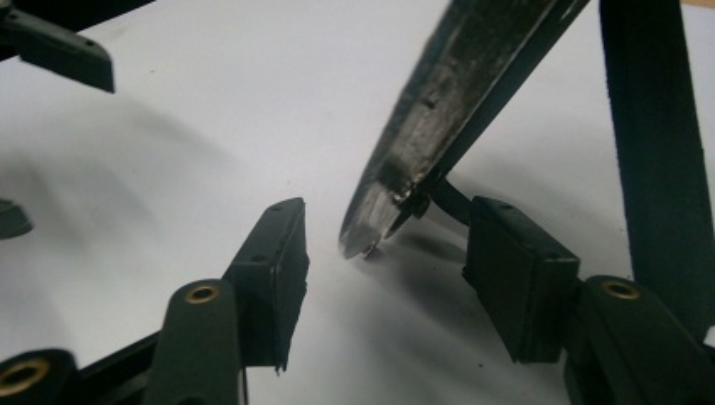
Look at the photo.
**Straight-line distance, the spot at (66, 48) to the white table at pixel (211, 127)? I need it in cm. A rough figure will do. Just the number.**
8

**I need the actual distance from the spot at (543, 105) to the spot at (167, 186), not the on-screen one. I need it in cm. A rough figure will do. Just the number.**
22

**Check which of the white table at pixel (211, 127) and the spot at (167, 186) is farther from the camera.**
white table at pixel (211, 127)

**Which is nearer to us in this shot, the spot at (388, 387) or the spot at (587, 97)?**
spot at (388, 387)

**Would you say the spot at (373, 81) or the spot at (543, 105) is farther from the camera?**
spot at (373, 81)

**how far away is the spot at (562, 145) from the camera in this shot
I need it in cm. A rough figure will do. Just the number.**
19

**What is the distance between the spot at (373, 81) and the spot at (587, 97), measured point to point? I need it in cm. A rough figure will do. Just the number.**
13

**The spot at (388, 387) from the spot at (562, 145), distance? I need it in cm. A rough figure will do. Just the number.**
15

